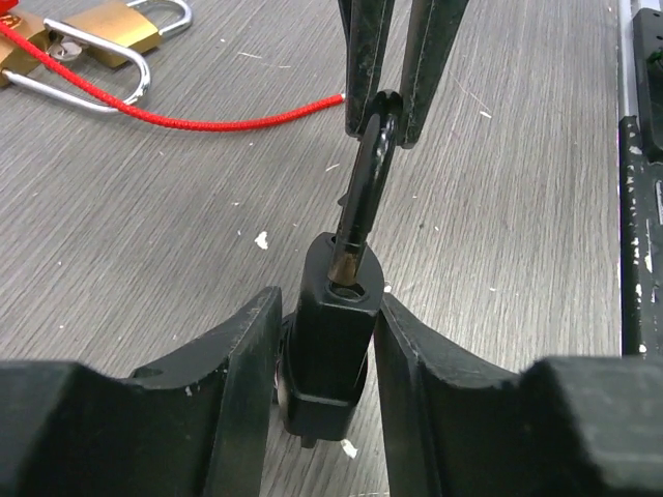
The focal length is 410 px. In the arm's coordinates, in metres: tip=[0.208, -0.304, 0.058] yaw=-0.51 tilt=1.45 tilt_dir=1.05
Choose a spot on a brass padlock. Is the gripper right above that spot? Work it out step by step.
Brass padlock: pixel (114, 21)
Going straight down, the gripper lands at: (325, 296)
Offset right in the picture ≈ -0.137 m
Offset up in the picture ≈ 0.197 m
Picture right, in the arm's axes = (cos(yaw), sin(yaw)) = (cos(-0.51), sin(-0.51)) = (0.873, -0.488)
Picture up, in the arm's axes = (-sin(yaw), cos(yaw)) = (0.488, 0.873)
Move = offset right × picture right + offset up × picture up = -0.137 × (0.873, -0.488) + 0.197 × (0.488, 0.873) = (-0.023, 0.239) m
Goal = tip + move = (0.208, -0.304) + (-0.023, 0.239) = (0.185, -0.065) m
Length of the move = √((-0.023)² + 0.239²) = 0.240 m
Lined up (within 0.02 m)? 0.240 ≥ 0.02, so no
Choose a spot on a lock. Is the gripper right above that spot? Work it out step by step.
Lock: pixel (19, 25)
Going straight down, the gripper lands at: (325, 296)
Offset right in the picture ≈ -0.191 m
Offset up in the picture ≈ 0.185 m
Picture right, in the arm's axes = (cos(yaw), sin(yaw)) = (cos(-0.51), sin(-0.51)) = (0.873, -0.488)
Picture up, in the arm's axes = (-sin(yaw), cos(yaw)) = (0.488, 0.873)
Move = offset right × picture right + offset up × picture up = -0.191 × (0.873, -0.488) + 0.185 × (0.488, 0.873) = (-0.076, 0.255) m
Goal = tip + move = (0.208, -0.304) + (-0.076, 0.255) = (0.132, -0.049) m
Length of the move = √((-0.076)² + 0.255²) = 0.266 m
Lined up (within 0.02 m)? 0.266 ≥ 0.02, so no
